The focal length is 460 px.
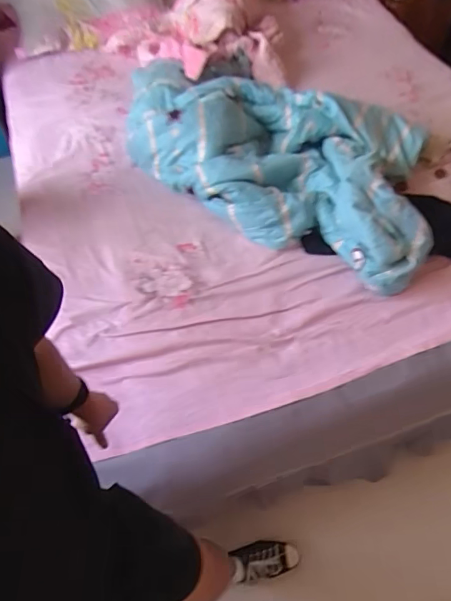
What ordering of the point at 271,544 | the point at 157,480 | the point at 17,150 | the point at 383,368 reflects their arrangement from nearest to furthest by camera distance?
the point at 157,480
the point at 383,368
the point at 271,544
the point at 17,150

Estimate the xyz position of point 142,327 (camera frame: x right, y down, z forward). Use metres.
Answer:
(-0.200, 0.065, 1.105)

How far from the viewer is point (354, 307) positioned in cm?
114.4

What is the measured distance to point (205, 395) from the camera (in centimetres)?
100.6

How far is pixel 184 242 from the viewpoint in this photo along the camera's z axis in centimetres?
125.0

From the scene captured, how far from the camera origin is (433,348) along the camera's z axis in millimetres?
1071

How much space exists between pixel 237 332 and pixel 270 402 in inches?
7.41

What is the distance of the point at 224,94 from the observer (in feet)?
4.183

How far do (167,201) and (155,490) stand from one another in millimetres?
748

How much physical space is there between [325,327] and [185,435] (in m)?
0.424

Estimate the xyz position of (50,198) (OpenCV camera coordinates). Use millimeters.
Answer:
(-486, -281, 1276)

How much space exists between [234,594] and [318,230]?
972mm

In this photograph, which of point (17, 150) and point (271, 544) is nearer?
point (271, 544)

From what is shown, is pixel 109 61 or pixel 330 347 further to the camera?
pixel 109 61

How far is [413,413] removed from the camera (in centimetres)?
110.2

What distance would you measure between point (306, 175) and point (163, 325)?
57.6cm

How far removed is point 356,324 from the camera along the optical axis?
43.54 inches

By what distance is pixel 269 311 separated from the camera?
3.748 feet

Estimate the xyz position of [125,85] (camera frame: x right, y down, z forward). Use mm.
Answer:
(-314, -678, 1450)

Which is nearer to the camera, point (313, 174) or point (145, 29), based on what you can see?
point (313, 174)

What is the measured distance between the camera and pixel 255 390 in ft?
3.339

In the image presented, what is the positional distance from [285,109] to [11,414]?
1183 millimetres

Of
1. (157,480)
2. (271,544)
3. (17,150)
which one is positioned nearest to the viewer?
(157,480)
